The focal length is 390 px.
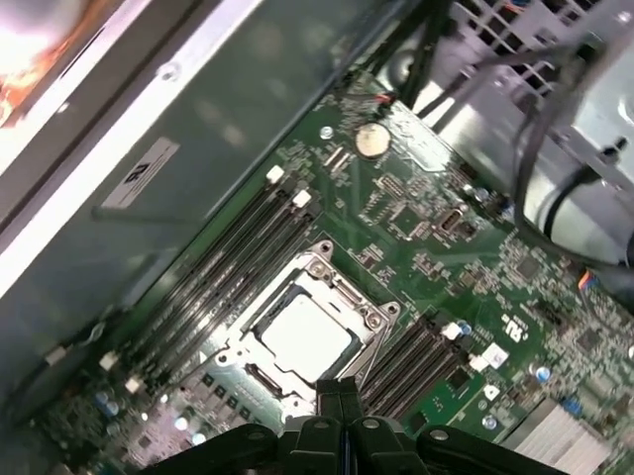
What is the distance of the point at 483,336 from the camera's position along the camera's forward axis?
0.24 metres

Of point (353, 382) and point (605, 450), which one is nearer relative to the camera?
point (353, 382)

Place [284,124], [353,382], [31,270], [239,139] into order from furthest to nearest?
1. [284,124]
2. [239,139]
3. [353,382]
4. [31,270]

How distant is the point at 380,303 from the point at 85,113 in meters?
0.19

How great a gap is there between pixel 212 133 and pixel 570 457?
26.8cm

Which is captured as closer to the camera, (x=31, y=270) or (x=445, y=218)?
(x=31, y=270)

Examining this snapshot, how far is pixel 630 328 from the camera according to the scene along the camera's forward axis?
0.784 ft

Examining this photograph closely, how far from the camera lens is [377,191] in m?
0.24

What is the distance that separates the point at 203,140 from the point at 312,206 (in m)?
0.10

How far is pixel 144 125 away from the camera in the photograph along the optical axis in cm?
9.1

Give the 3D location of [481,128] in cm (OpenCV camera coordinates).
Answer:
(10.7, -7.3, 25.1)

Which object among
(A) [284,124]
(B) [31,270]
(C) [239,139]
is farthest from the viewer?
(A) [284,124]

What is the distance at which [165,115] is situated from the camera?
94 mm

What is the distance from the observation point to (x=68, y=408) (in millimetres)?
248

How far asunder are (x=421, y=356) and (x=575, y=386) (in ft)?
0.32

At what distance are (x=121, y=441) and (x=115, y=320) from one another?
7.9 cm

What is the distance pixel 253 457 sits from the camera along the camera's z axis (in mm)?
93

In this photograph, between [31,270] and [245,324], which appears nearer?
[31,270]

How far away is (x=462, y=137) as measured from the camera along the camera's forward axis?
251mm

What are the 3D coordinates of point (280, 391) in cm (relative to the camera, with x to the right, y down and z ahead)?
(-2.1, 9.2, 24.1)

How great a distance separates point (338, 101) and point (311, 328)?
5.41 inches

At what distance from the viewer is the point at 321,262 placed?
0.775ft

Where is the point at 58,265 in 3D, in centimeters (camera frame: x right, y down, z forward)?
(-8.5, 0.8, 12.9)
